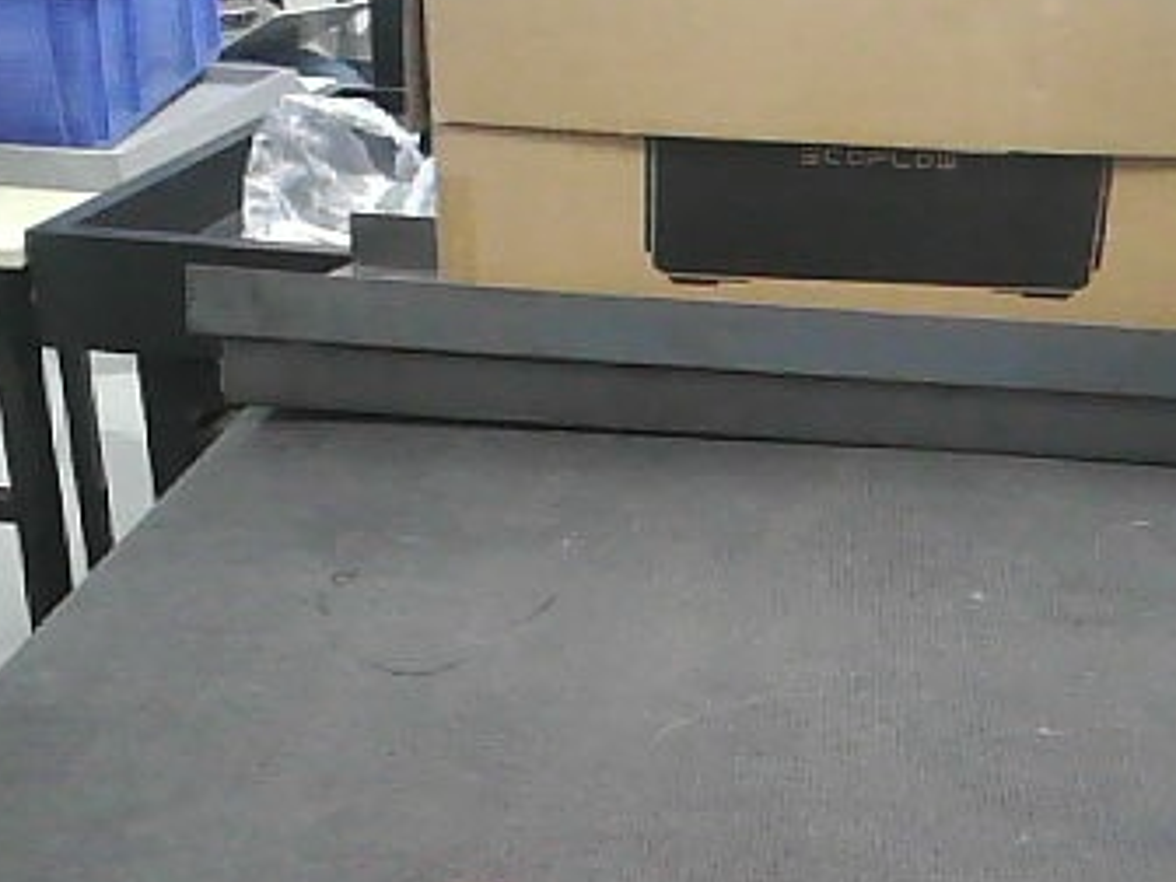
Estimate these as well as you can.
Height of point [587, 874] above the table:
0 millimetres
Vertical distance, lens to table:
364 millimetres
